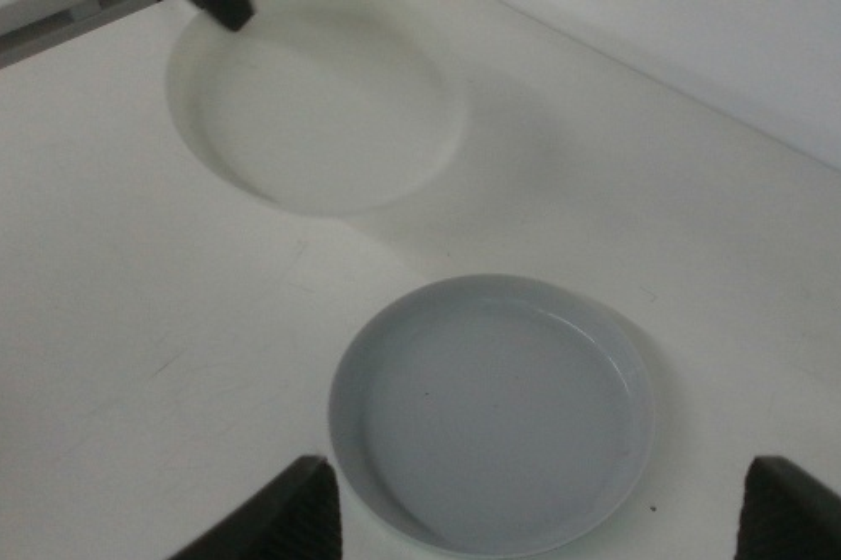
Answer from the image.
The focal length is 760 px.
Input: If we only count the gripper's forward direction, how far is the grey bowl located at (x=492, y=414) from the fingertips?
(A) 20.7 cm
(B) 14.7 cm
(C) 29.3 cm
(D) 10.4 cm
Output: C
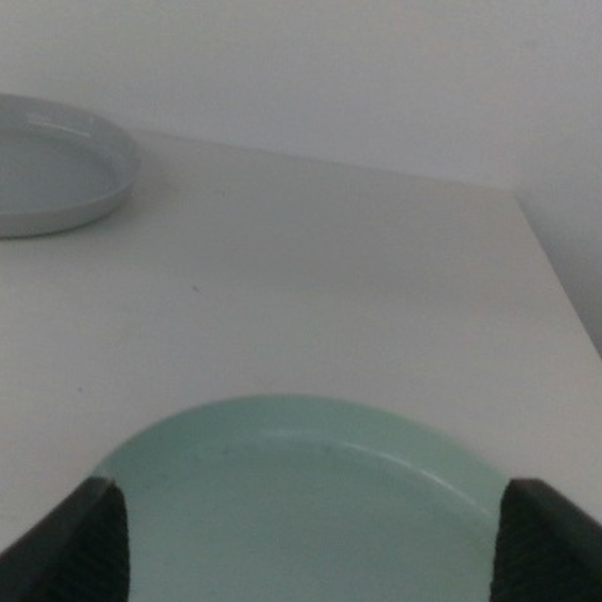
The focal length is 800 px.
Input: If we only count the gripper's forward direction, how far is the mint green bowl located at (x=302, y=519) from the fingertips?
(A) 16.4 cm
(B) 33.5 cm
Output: A
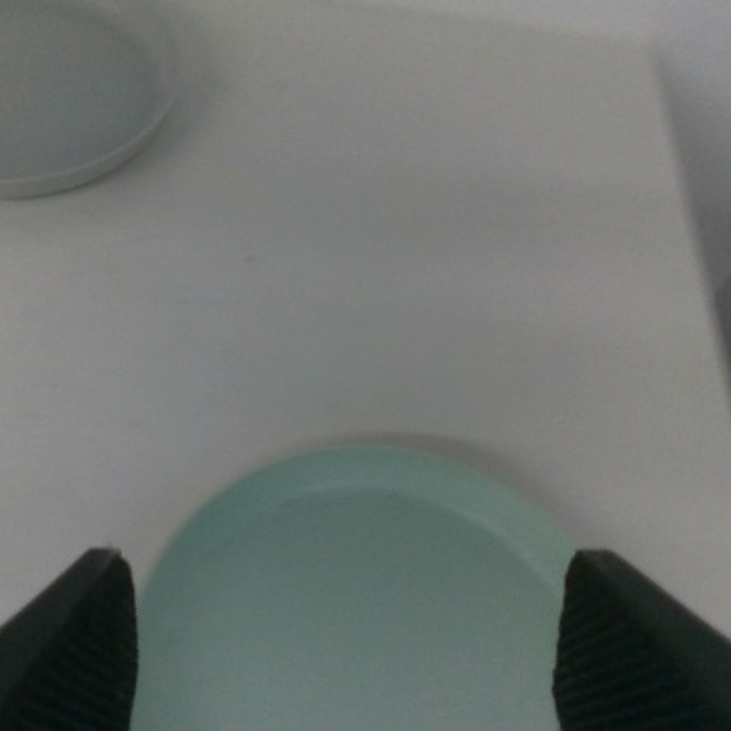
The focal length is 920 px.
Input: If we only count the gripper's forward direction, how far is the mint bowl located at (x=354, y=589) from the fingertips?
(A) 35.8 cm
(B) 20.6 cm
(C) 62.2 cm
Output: B
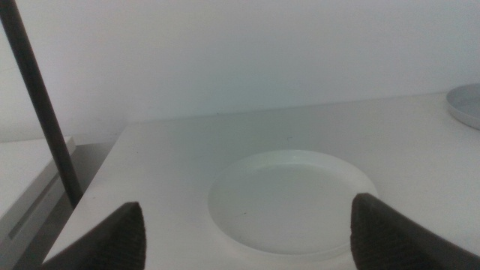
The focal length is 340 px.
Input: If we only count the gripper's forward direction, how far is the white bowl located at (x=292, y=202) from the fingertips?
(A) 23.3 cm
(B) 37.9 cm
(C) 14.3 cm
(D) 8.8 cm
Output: A
